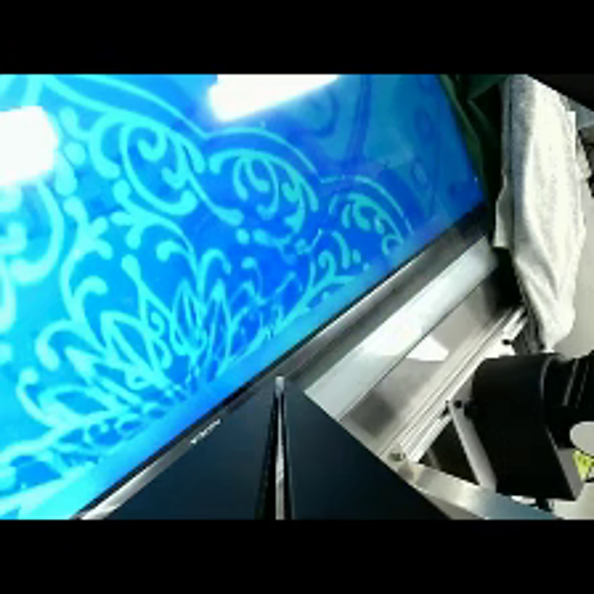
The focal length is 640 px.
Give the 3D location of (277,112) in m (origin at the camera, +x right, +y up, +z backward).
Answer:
(0.000, 0.168, -0.549)

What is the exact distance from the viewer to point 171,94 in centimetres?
47.4

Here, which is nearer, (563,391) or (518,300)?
(563,391)

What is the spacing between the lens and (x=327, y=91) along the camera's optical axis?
59.8cm

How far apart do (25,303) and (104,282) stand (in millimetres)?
55

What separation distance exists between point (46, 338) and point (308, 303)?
232 millimetres

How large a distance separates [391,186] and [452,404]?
0.739 feet

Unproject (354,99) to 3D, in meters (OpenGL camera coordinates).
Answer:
(0.076, 0.204, -0.624)

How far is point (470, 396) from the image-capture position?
0.622 m

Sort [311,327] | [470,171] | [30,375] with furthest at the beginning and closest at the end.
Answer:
[470,171], [311,327], [30,375]

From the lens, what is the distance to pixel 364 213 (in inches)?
24.17

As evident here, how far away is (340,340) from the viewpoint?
551 millimetres

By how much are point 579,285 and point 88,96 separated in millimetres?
715

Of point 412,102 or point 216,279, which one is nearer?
point 216,279

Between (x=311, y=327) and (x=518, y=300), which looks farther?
(x=518, y=300)

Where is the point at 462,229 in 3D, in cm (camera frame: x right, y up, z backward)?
(21.1, 8.9, -72.4)

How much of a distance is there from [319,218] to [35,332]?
279 millimetres

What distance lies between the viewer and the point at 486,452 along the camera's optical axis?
0.626 m

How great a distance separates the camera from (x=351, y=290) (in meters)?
0.585

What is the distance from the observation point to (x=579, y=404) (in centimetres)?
54.8

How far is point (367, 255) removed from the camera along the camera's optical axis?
60.9 cm

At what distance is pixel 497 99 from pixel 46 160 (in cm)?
51.7

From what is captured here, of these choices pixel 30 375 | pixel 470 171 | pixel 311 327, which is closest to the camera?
pixel 30 375
